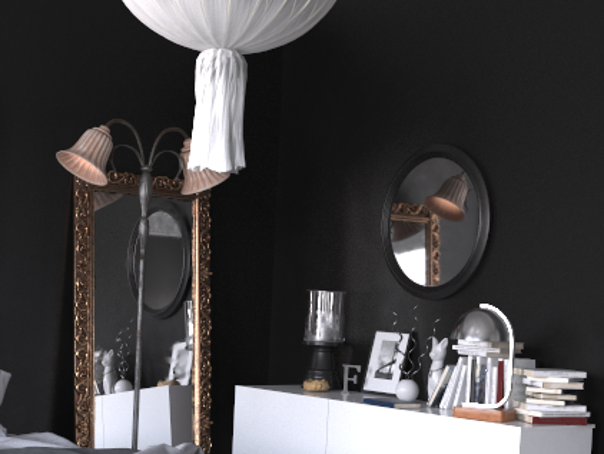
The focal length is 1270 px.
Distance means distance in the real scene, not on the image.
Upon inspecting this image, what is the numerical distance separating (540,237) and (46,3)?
10.7 ft

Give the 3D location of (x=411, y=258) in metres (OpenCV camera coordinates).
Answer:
(0.66, 0.19, 7.69)

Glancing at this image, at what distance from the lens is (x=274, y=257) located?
8831 mm

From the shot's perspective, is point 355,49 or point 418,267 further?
point 355,49

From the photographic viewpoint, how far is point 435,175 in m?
7.58

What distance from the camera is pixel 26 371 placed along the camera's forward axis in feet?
25.1

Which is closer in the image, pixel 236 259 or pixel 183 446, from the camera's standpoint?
pixel 183 446

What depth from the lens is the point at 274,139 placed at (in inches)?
348

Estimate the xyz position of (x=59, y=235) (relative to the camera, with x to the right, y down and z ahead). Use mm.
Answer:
(-1477, 58, 7818)

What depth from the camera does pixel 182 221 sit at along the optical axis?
27.3 ft

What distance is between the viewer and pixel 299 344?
8.53 metres

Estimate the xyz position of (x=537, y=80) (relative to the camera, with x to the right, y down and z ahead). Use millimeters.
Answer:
(1296, -798, 7053)

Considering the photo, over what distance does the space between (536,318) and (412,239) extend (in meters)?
1.08

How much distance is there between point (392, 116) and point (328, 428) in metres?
2.03

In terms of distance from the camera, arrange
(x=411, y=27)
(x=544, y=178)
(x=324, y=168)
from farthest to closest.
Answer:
(x=324, y=168)
(x=411, y=27)
(x=544, y=178)

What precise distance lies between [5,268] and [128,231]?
84 centimetres

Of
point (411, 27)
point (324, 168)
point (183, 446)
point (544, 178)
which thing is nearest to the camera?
point (183, 446)

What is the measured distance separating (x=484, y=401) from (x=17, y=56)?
11.2 ft

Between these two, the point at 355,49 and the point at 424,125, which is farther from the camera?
the point at 355,49

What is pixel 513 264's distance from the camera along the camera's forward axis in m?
7.08

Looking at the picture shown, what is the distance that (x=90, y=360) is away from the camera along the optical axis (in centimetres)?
776

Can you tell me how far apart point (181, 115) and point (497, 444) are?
3.33 m

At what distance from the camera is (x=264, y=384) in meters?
8.76
